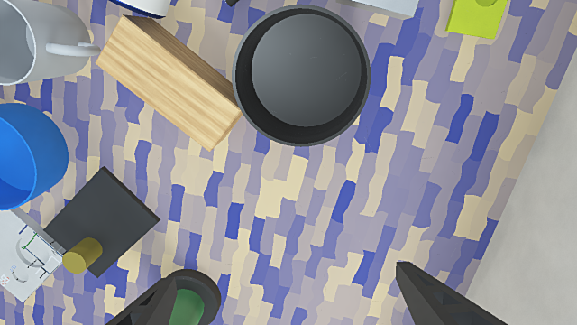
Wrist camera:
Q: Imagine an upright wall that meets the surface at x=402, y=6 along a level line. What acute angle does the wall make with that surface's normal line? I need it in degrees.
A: 0
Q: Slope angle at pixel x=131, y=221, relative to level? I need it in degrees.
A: 0
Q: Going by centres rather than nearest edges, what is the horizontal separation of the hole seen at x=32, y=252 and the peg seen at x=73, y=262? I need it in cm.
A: 8.8
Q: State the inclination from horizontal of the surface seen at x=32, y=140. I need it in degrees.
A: 90
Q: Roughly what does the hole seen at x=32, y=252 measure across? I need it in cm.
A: 5.0
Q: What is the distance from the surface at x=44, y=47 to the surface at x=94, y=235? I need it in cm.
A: 26.2
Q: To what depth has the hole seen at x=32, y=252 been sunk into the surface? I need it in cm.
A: 0.6
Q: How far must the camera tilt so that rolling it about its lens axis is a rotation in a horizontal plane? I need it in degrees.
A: 19
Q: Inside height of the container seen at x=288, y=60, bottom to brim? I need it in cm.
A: 7.4
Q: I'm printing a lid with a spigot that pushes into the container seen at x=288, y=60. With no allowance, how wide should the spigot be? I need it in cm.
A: 12.3
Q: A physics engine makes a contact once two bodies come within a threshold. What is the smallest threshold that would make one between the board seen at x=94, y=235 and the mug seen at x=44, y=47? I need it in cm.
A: 11.9
